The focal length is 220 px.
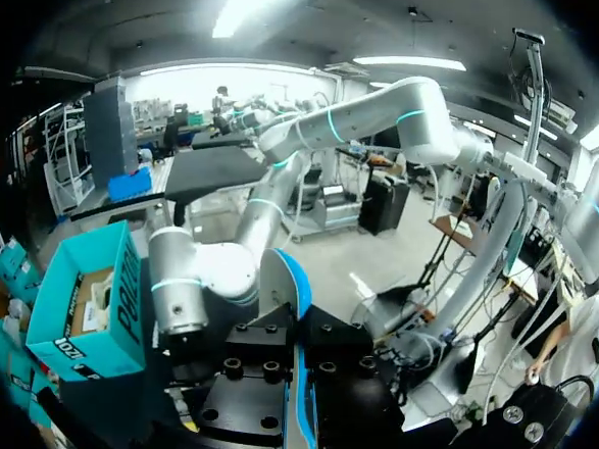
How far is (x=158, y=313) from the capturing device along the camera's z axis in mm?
273

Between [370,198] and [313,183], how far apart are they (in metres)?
0.614

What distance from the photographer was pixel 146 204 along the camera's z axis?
3.420 feet

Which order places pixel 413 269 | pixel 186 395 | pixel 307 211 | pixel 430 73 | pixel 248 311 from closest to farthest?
pixel 186 395 → pixel 248 311 → pixel 413 269 → pixel 307 211 → pixel 430 73

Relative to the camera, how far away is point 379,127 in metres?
0.403

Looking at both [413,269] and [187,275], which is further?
[413,269]

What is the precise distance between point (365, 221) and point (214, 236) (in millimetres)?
1520

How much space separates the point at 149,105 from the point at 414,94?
4.549 meters

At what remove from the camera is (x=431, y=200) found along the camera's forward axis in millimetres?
3059

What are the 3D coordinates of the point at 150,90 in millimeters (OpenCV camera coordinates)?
(-2839, -2598, 2791)

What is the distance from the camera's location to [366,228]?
7.423 feet

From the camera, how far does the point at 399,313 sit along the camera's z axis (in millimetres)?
970

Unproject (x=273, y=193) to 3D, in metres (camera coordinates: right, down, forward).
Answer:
(-0.061, -0.075, 0.515)

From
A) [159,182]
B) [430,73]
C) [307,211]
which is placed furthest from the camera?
[430,73]

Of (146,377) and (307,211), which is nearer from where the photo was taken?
(146,377)

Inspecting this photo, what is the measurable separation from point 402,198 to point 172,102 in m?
4.203

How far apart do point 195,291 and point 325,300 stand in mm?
1260

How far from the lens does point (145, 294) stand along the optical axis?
460mm

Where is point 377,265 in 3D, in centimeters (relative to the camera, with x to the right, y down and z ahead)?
(68.9, 36.4, 181.2)

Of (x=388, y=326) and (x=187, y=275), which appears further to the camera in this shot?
(x=388, y=326)

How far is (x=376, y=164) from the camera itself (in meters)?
1.973

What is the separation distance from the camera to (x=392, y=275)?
1.717 m

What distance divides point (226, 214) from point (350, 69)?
4.062m
